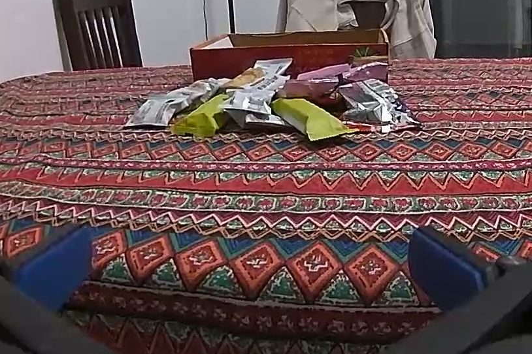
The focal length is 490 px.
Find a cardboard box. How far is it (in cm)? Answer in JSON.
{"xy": [223, 57], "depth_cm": 80.3}
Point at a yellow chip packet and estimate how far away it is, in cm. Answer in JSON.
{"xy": [314, 121], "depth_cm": 51.8}
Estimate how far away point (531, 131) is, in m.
0.49
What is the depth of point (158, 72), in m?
1.02
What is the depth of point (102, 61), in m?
1.40
